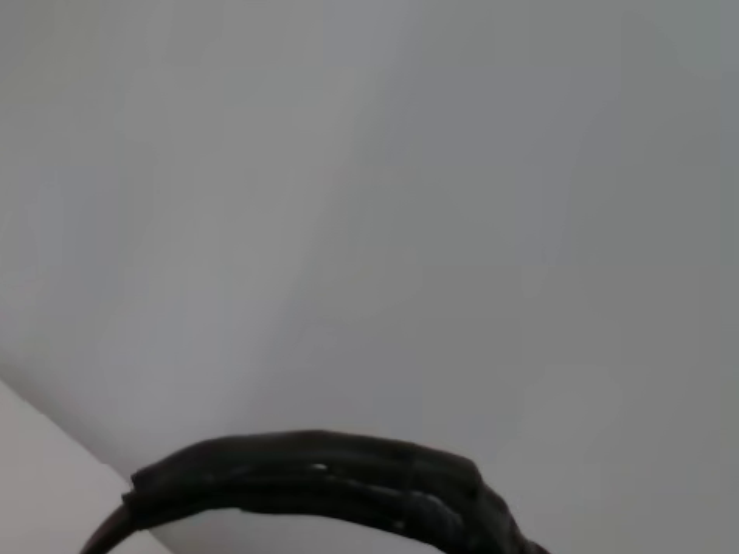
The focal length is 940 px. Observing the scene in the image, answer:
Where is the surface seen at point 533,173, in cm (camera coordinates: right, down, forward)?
(7.8, -5.0, 45.1)

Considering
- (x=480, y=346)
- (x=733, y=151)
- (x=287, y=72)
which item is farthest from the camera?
(x=287, y=72)

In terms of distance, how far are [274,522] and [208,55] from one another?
0.277m

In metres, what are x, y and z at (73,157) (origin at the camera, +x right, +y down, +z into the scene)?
(-0.199, -0.081, 0.625)

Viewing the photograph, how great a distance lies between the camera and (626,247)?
42.7 centimetres

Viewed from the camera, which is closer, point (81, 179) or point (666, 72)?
point (666, 72)

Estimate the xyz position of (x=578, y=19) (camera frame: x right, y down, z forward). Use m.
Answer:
(0.098, -0.121, 0.442)

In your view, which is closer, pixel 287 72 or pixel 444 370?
pixel 444 370

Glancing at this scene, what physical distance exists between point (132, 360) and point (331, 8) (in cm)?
24.8

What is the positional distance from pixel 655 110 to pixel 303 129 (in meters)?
0.193

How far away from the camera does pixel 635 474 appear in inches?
16.66

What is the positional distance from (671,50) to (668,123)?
0.032 metres

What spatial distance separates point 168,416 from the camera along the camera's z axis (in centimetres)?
56.8

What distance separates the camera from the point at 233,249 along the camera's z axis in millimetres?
548

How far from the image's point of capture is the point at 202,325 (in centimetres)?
55.8

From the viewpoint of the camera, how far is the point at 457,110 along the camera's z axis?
47.3cm

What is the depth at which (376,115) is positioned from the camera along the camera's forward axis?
0.499 m

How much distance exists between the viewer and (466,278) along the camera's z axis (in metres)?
0.468

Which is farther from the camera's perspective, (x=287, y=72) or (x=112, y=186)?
(x=112, y=186)

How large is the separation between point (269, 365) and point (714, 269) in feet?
0.797

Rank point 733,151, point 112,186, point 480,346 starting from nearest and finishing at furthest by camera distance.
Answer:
1. point 733,151
2. point 480,346
3. point 112,186

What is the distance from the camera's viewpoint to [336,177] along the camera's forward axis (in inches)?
20.14

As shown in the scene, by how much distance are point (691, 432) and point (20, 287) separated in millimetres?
450
